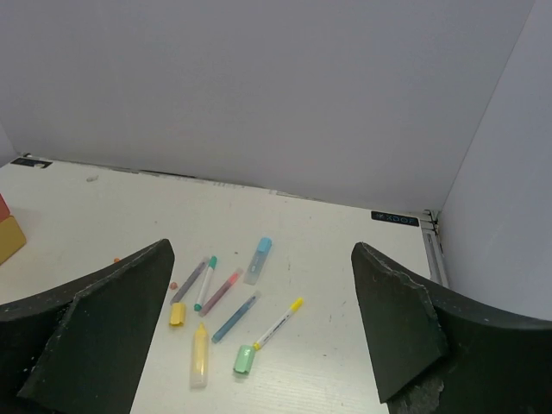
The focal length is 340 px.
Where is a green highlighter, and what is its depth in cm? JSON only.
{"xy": [246, 354], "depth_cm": 51.2}
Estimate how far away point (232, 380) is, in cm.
48.9
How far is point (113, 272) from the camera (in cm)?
10.4
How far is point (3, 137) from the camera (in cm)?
94.7
